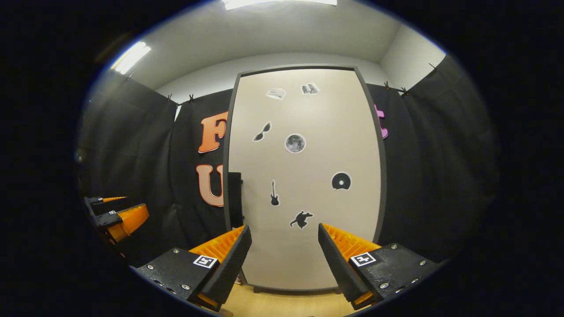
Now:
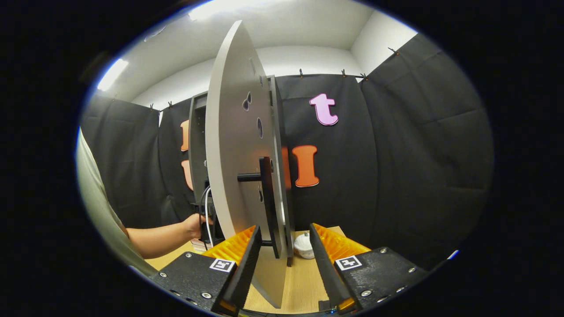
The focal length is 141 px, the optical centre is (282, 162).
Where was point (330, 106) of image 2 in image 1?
[380, 119]
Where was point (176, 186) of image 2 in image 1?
[185, 194]
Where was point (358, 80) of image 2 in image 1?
[399, 94]
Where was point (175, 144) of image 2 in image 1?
[191, 144]
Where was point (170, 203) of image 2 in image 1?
[175, 213]
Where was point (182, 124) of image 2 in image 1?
[204, 121]
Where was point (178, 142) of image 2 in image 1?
[195, 142]
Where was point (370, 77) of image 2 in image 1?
[411, 91]
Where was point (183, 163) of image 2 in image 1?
[199, 167]
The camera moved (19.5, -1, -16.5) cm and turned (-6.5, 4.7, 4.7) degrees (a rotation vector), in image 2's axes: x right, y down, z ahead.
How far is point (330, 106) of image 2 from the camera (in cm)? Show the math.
Match in image 1: (380, 119)
Lens distortion: too large to triangulate
Estimated depth ≈ 87.8 cm
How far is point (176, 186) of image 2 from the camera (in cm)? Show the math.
Match in image 1: (185, 194)
Lens distortion: too large to triangulate
Estimated depth ≈ 89.9 cm
